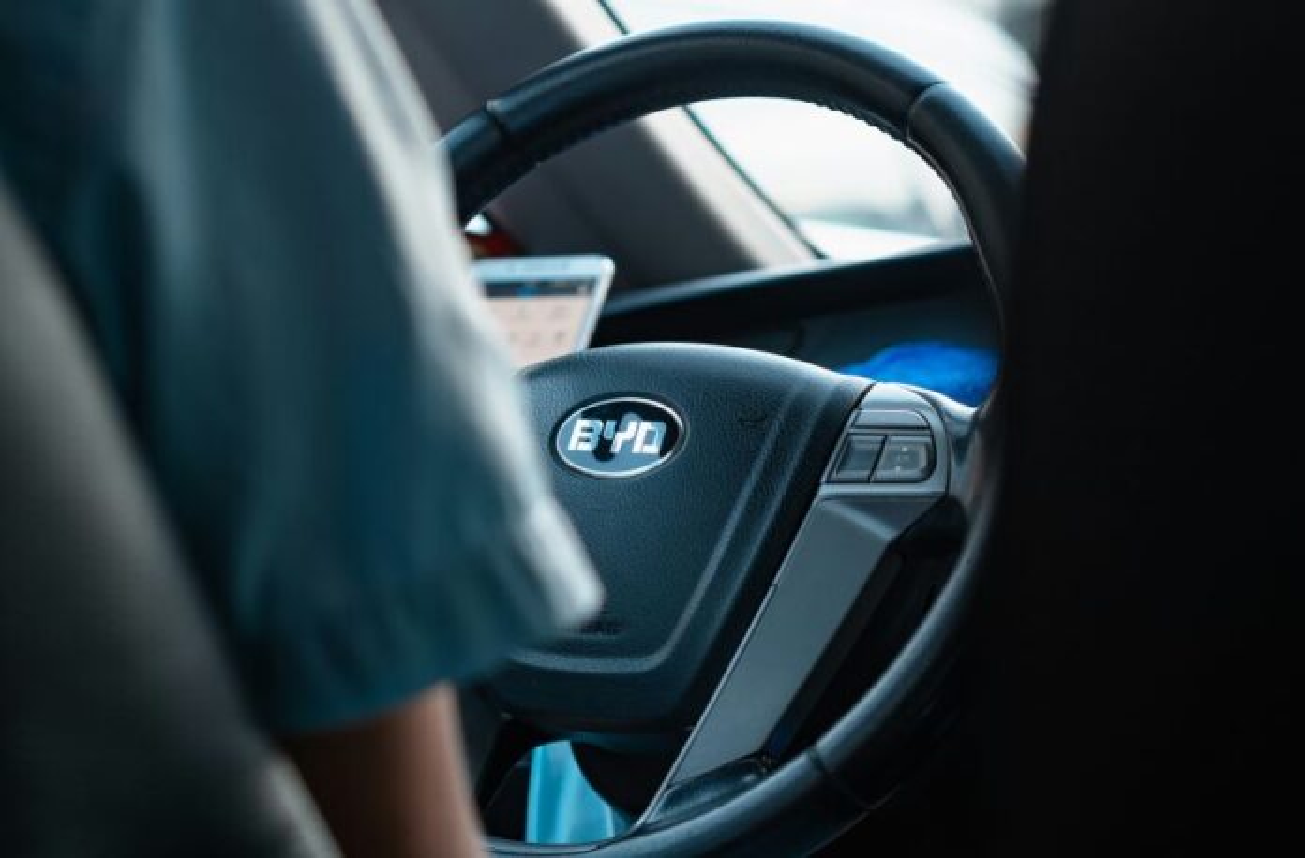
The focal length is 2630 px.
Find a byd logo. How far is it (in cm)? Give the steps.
Position in the image: (619, 437)
Opposite edges: (555, 446), (683, 428)
Size in the image = sqrt((683 - 555)^2 + (446 - 428)^2) = 129 px
Physical size: about 5.8 cm
Depth = focal length * physical size / size in the image = 2630 * 5.8 / 129 = 118.2 cm
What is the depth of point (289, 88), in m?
0.665
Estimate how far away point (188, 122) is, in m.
0.656
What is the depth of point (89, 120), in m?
0.649
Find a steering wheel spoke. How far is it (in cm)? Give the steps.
Position in the image: (822, 587)
Opposite edges: (657, 819), (927, 403)
Size in the image = sqrt((927 - 657)^2 + (819 - 403)^2) = 496 px
Physical size: about 20.5 cm
Depth = focal length * physical size / size in the image = 2630 * 20.5 / 496 = 108.7 cm
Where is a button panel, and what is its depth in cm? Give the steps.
Position in the image: (889, 448)
Opposite edges: (822, 495), (938, 416)
Size in the image = sqrt((938 - 822)^2 + (495 - 416)^2) = 140 px
Physical size: about 5.9 cm
Depth = focal length * physical size / size in the image = 2630 * 5.9 / 140 = 110.8 cm
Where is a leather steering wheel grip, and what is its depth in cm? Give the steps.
Position in the image: (747, 72)
Opposite edges: (460, 122), (1022, 156)
Size in the image = sqrt((1022 - 460)^2 + (156 - 122)^2) = 563 px
Physical size: about 24.2 cm
Depth = focal length * physical size / size in the image = 2630 * 24.2 / 563 = 113.0 cm
